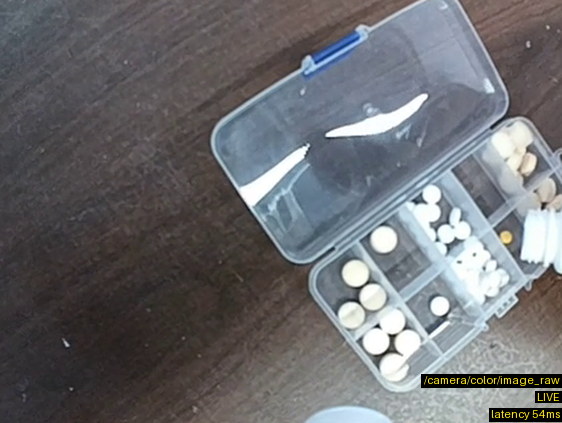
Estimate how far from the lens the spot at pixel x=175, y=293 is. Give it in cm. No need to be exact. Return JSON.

{"result_cm": 19}

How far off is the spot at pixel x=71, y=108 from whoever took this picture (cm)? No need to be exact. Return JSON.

{"result_cm": 20}

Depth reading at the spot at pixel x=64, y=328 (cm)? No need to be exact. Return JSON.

{"result_cm": 19}

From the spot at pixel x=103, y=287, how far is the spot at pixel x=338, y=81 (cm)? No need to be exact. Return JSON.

{"result_cm": 14}

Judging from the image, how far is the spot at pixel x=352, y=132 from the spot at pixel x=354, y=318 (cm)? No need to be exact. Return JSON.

{"result_cm": 8}

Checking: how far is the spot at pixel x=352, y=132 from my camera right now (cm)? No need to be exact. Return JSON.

{"result_cm": 20}

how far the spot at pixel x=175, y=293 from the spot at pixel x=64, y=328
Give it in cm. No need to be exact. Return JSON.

{"result_cm": 6}

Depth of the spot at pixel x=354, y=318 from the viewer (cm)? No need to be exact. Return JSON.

{"result_cm": 18}

